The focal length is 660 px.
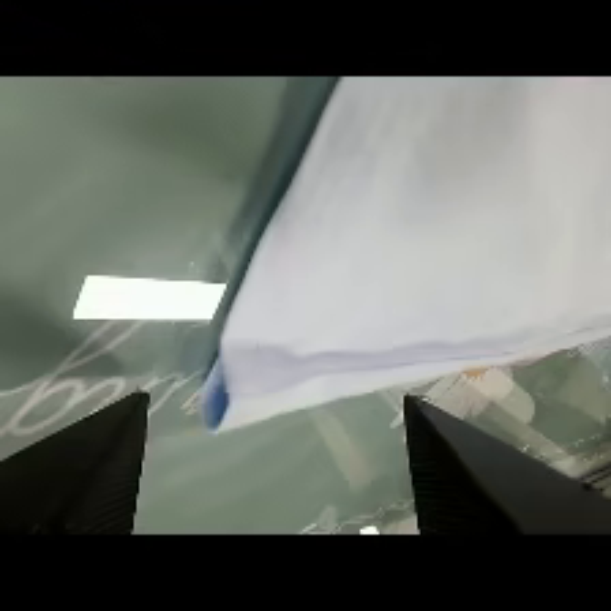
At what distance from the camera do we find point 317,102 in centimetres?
15.5

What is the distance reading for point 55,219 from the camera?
0.137m

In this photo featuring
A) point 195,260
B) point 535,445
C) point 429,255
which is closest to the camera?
point 195,260

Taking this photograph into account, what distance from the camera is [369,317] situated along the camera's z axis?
0.218 m

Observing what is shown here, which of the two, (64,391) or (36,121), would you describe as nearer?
(36,121)

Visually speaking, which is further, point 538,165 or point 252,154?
point 538,165

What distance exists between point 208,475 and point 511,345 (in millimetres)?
157

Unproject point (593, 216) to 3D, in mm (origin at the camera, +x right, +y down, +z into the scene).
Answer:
(126, -40, 267)

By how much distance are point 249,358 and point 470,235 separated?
0.088 m

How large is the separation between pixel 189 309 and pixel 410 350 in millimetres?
106

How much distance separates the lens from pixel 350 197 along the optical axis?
0.580 feet

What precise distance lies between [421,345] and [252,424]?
7.3cm

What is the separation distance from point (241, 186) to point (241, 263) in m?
0.023

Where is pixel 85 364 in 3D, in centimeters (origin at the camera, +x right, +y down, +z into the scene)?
(-5.0, 1.2, 16.6)

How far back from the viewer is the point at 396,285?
21.6 cm

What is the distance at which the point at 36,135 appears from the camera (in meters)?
0.124

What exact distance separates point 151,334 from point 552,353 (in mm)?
258

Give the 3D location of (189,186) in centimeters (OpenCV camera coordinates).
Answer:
(-2.2, -3.0, 15.0)

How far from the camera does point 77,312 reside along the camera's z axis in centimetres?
15.4

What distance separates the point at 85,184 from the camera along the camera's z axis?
0.136 metres

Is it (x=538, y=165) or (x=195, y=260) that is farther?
(x=538, y=165)

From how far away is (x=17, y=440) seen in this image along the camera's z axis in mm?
171

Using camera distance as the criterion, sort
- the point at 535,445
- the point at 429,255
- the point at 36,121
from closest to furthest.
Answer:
the point at 36,121
the point at 429,255
the point at 535,445
